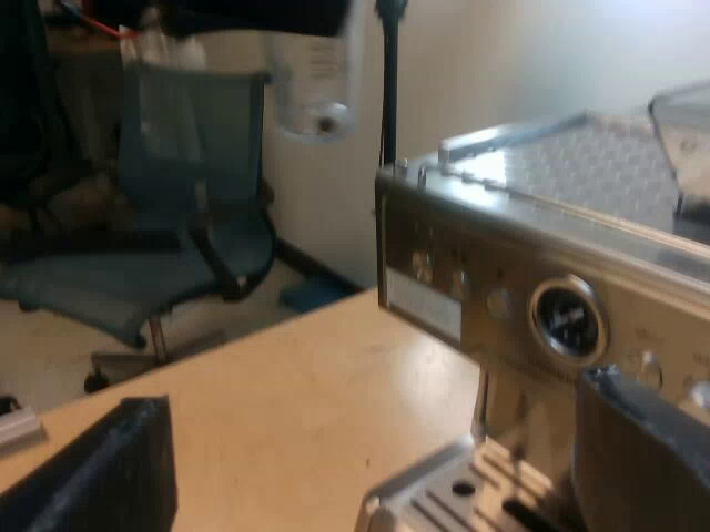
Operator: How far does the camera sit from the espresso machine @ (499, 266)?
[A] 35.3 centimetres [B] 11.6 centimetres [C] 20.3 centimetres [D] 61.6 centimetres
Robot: A
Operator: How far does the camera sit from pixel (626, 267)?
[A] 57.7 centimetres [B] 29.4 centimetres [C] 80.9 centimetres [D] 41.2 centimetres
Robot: B
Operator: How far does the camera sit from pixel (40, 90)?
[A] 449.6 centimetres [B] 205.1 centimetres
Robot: B
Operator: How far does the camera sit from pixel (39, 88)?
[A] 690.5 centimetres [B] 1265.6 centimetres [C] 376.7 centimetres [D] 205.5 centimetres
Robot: D
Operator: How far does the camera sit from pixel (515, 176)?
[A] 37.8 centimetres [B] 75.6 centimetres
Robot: A
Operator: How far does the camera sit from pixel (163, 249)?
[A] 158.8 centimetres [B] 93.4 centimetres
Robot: A
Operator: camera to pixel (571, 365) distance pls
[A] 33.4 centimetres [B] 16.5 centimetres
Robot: A
